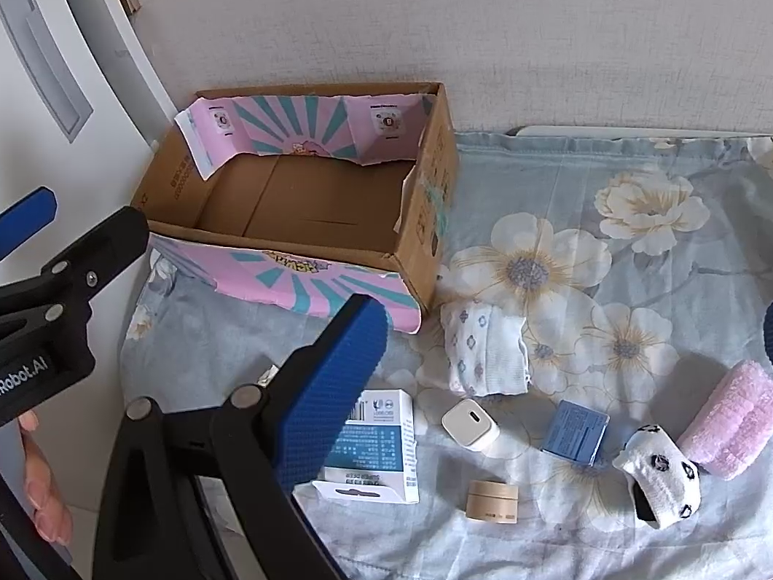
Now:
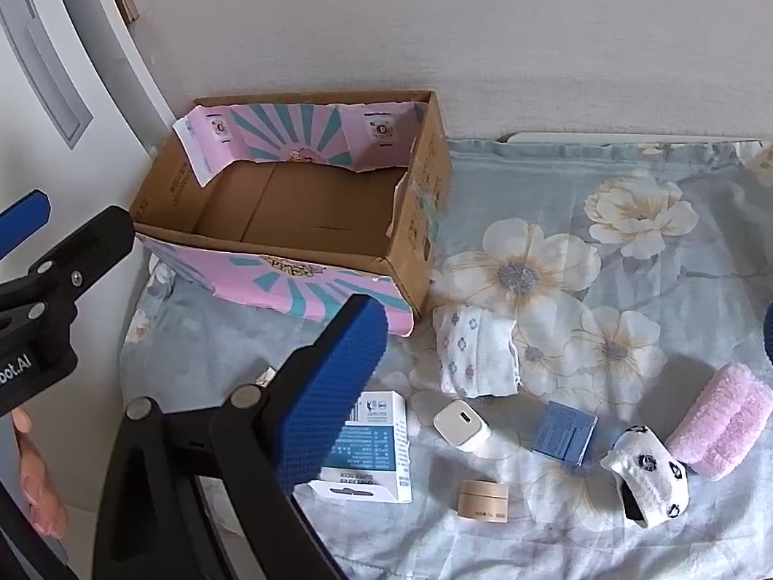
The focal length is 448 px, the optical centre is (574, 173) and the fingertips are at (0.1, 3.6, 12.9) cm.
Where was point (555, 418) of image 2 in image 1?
[566, 417]
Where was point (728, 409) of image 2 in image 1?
[742, 407]
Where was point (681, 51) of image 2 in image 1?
[693, 43]
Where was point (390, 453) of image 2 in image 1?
[397, 453]
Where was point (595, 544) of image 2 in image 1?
[606, 545]
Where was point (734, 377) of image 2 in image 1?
[747, 375]
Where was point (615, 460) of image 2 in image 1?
[627, 460]
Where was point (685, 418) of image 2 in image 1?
[697, 417]
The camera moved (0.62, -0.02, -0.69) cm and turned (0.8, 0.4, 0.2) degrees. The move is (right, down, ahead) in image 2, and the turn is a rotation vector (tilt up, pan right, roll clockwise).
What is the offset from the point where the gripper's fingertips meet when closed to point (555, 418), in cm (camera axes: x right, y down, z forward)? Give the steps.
In image 1: (566, 417)
Lens distortion: too large to triangulate
Depth ~ 25.2 cm
Right of the camera ~ -1.2 cm
Down from the camera ~ 15.5 cm
Offset = (right, down, depth) - fingertips = (-1.2, 15.5, 25.2) - (0.1, 3.6, 12.9) = (-1.3, 11.9, 12.3) cm
Between the fingers? no
